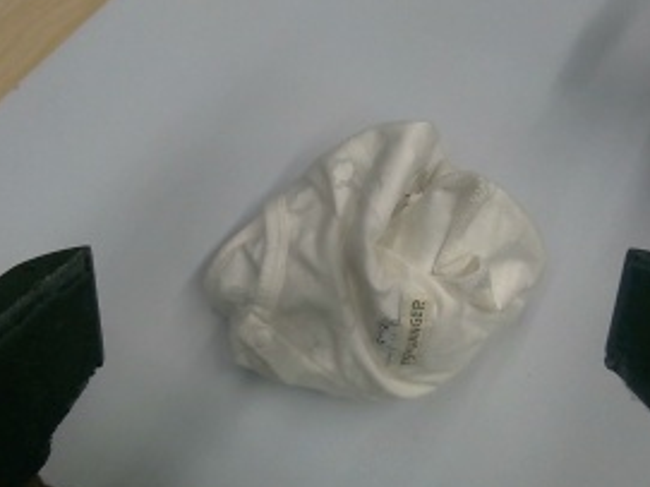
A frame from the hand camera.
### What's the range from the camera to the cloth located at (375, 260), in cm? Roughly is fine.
The camera is 21 cm from the cloth located at (375, 260).

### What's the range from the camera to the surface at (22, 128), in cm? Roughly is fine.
The camera is 32 cm from the surface at (22, 128).

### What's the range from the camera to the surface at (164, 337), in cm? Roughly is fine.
The camera is 28 cm from the surface at (164, 337).

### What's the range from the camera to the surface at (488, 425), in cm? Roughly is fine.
The camera is 28 cm from the surface at (488, 425).

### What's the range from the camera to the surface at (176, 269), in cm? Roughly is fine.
The camera is 30 cm from the surface at (176, 269).

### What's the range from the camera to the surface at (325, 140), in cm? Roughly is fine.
The camera is 34 cm from the surface at (325, 140).

